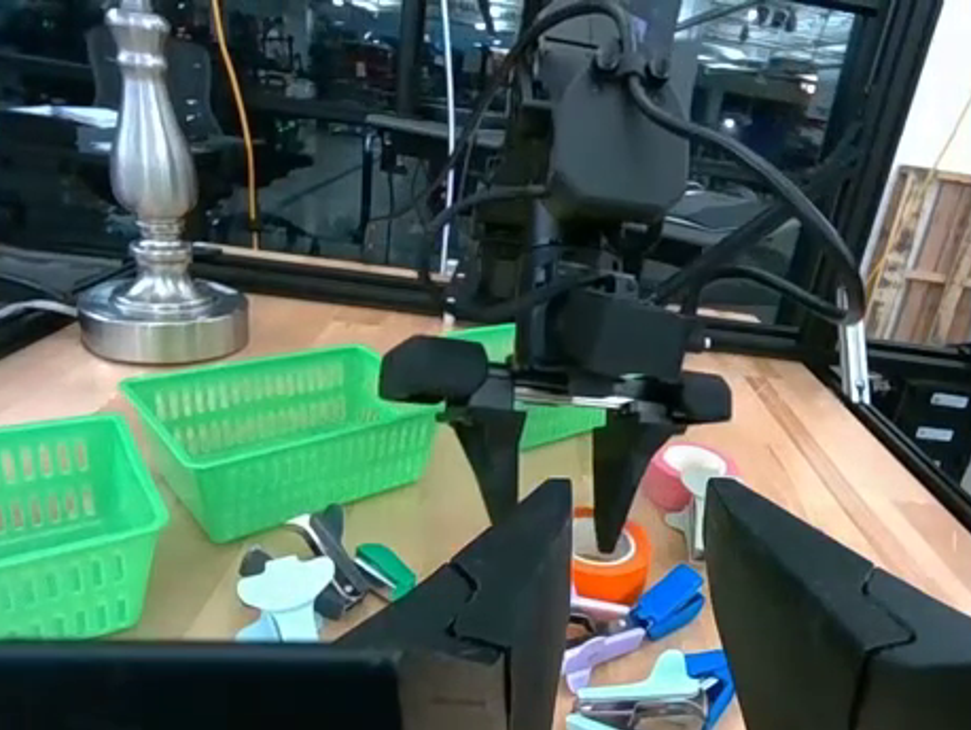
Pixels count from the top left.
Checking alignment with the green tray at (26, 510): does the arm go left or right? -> Left
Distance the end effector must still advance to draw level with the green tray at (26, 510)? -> Approximately 198 millimeters
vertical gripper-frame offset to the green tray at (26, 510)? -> Down 116 millimeters
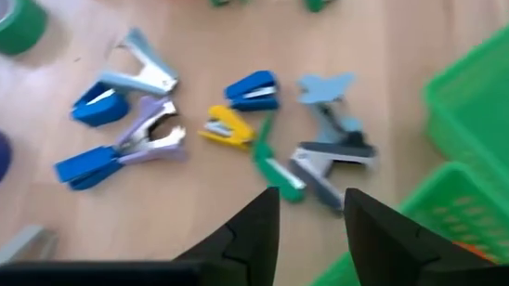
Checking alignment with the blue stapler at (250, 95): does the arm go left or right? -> Left
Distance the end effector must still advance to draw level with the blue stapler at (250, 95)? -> Approximately 125 millimeters
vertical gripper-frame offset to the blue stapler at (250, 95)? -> Up 17 millimeters
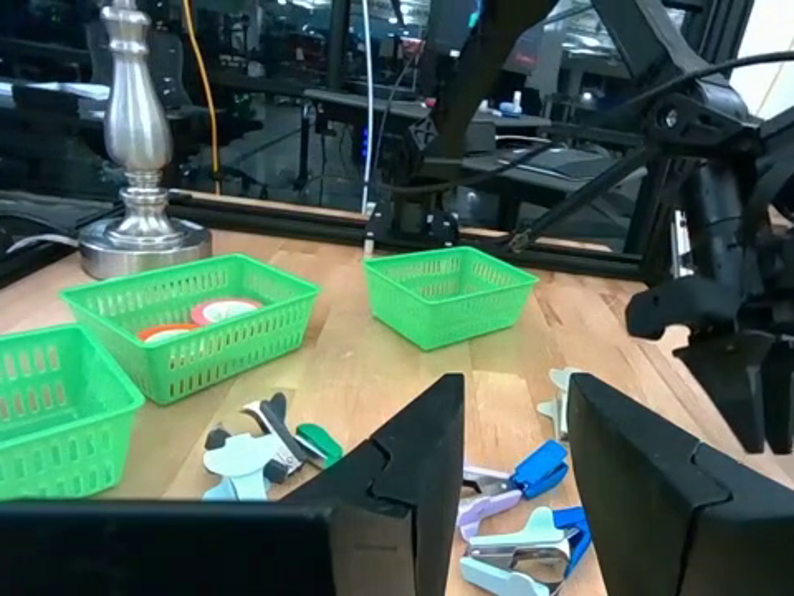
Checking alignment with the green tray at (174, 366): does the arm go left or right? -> Left
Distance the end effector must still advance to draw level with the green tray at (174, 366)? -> Approximately 233 millimeters
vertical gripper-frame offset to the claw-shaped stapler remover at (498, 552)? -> Down 170 millimeters
